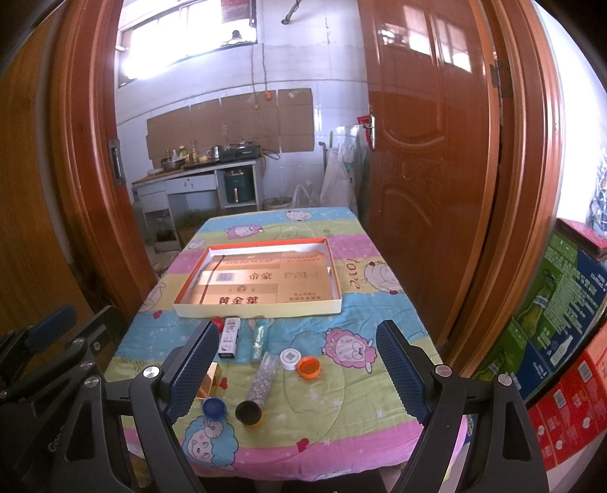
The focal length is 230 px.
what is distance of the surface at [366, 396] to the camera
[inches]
That's 9.9 inches.
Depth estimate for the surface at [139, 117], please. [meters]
The depth is 1.795 meters.
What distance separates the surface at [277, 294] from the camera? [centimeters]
I'd say 43.9 centimeters.
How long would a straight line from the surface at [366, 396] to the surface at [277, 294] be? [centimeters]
My estimate is 25.2 centimeters.
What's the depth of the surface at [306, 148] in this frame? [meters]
2.128 meters.
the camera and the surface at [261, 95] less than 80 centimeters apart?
No
